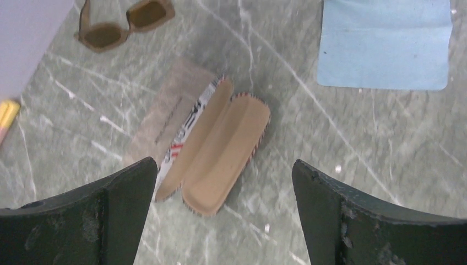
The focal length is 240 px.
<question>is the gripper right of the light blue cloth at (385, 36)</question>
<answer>no</answer>
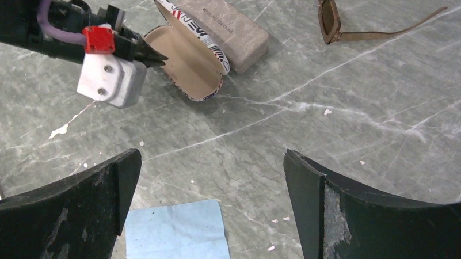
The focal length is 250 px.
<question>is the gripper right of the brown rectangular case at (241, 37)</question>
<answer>no</answer>
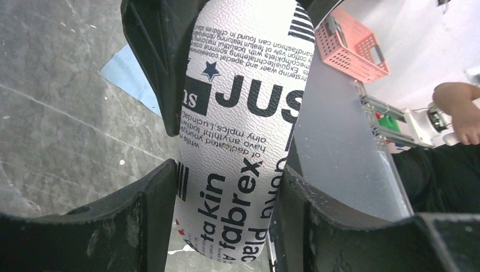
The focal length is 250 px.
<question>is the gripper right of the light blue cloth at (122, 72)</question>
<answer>yes</answer>
